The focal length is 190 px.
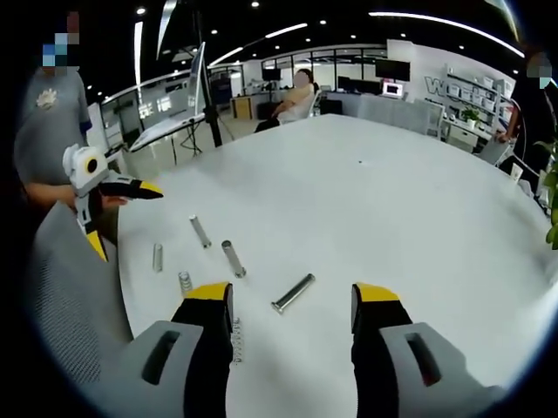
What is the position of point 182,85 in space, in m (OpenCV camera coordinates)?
(-2.868, -3.353, 3.711)

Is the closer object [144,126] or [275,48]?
[144,126]

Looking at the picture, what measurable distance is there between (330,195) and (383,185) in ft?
0.427

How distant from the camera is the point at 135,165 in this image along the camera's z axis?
86.66 inches

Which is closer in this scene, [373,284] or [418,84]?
[373,284]

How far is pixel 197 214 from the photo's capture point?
0.335 meters

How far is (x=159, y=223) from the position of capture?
0.324 metres

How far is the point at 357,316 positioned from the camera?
7.3cm

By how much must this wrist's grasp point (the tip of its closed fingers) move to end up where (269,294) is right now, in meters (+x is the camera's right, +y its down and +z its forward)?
(-0.023, 0.042, 0.073)

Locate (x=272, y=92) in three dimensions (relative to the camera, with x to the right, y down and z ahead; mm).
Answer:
(-345, -2882, 4037)

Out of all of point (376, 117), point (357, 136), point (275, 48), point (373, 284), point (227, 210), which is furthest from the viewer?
point (275, 48)

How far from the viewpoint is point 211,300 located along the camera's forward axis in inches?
3.14

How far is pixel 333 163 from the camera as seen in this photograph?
0.469 m

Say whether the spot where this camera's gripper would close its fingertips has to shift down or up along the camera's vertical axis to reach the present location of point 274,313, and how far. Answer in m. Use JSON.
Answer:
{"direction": "down", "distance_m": 0.056}

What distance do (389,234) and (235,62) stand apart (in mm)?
6124

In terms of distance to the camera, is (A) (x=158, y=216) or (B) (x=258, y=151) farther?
(B) (x=258, y=151)

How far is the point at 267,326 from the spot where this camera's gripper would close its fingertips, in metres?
0.082

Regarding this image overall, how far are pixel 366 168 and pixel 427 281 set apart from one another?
1.068 ft

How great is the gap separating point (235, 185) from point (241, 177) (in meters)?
0.037

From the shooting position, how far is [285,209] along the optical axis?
0.327 meters

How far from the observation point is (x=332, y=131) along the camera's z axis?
28.80 inches

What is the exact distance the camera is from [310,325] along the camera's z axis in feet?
0.538

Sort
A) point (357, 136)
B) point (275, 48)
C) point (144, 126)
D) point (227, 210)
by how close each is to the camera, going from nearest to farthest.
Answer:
point (227, 210), point (357, 136), point (144, 126), point (275, 48)

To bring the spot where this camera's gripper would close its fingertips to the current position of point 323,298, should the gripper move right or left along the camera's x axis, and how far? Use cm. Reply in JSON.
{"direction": "right", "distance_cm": 3.9}

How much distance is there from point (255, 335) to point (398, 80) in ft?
10.159

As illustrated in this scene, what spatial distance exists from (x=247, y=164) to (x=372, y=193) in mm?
341

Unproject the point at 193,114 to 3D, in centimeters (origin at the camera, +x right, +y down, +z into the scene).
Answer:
(-30.0, -29.8, 48.9)
